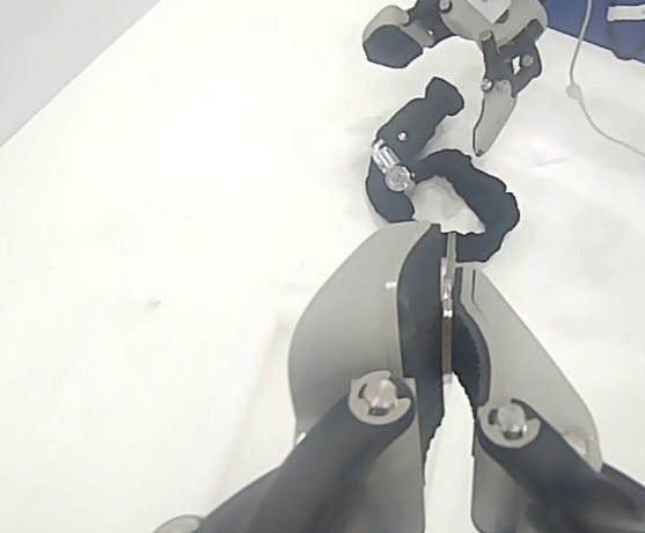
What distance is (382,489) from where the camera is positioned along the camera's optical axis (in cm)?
8.5

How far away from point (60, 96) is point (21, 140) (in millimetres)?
55

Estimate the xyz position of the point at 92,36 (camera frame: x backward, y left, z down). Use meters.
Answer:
(-1.571, 0.585, -0.591)

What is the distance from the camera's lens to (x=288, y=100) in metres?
0.53

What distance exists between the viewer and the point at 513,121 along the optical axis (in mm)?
523

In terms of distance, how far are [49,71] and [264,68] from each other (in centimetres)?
116.0

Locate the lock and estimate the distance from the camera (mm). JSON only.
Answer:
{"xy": [442, 190], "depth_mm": 476}

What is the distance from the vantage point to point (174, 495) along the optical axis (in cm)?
35.8

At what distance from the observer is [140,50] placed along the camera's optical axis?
22.30 inches

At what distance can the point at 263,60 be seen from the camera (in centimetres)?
56.1

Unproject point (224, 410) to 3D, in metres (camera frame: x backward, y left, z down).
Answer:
(-0.384, 0.063, 0.095)

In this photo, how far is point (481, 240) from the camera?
0.43m

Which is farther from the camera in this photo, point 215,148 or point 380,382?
point 215,148

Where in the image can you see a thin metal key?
(451,269)

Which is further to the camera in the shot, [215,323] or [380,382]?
[215,323]

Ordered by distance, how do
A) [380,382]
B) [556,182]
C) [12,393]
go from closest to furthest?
[380,382], [12,393], [556,182]

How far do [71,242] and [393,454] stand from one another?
0.42 m

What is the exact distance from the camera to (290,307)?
42.2 cm
